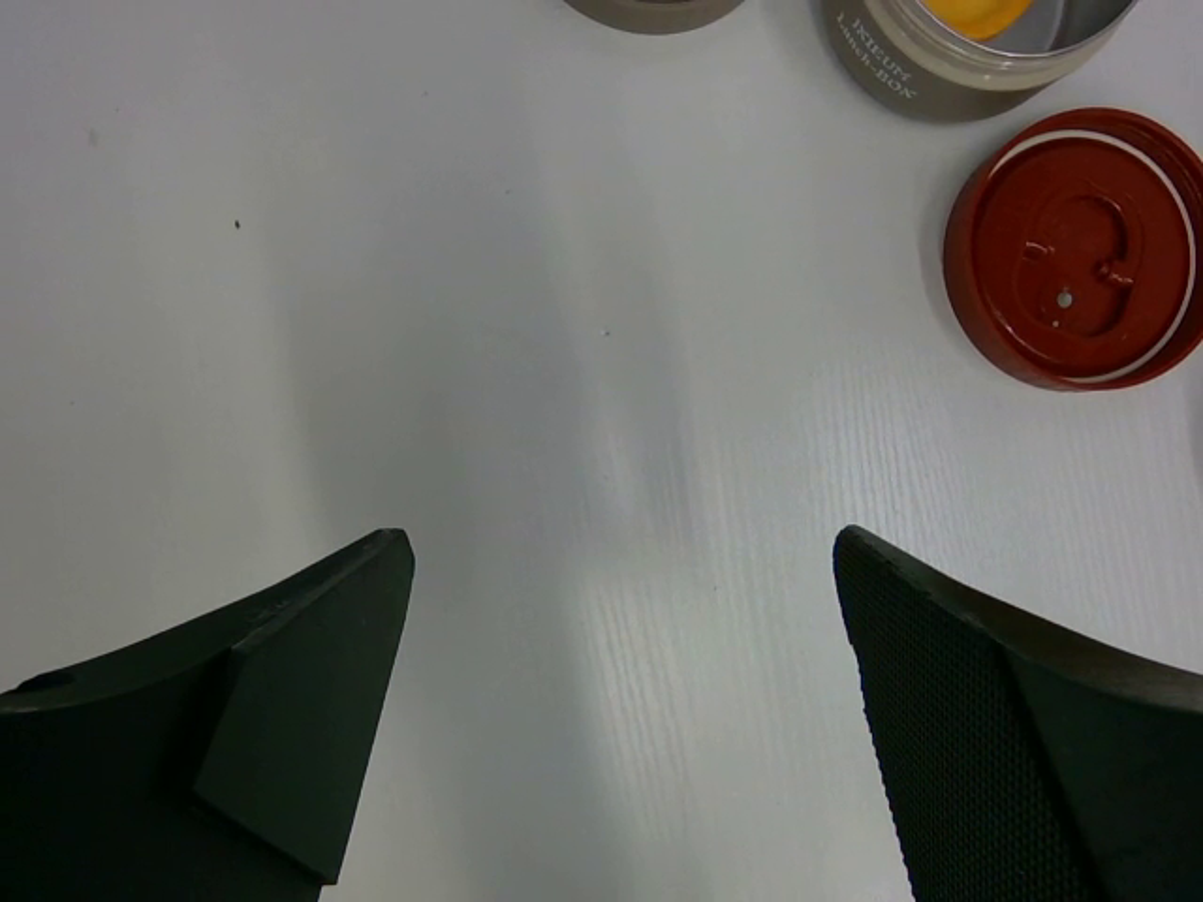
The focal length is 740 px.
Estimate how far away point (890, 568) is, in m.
0.12
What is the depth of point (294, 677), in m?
0.10
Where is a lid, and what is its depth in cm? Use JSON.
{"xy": [1076, 230], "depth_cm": 31.0}
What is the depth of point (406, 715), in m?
0.29
